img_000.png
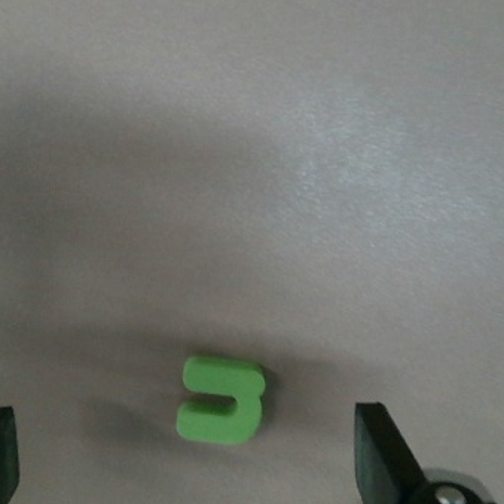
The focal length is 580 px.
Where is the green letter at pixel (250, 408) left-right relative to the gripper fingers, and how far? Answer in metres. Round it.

0.02 to the right

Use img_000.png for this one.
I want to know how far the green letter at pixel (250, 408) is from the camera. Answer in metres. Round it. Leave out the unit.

0.17

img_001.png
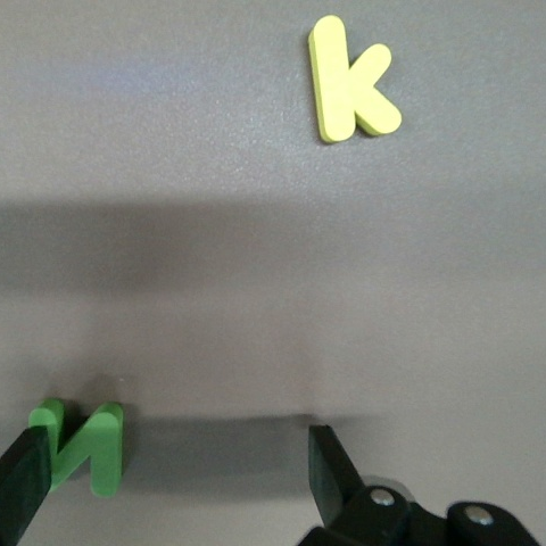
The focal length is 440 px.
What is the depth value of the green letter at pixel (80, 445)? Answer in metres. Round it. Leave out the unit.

0.14

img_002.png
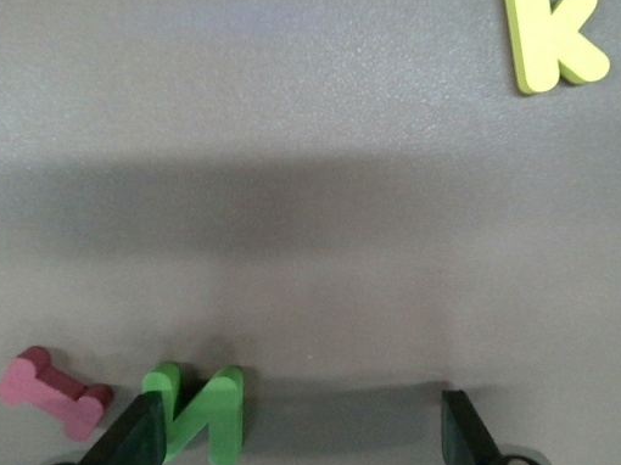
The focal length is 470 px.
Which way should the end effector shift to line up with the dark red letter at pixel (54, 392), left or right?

left

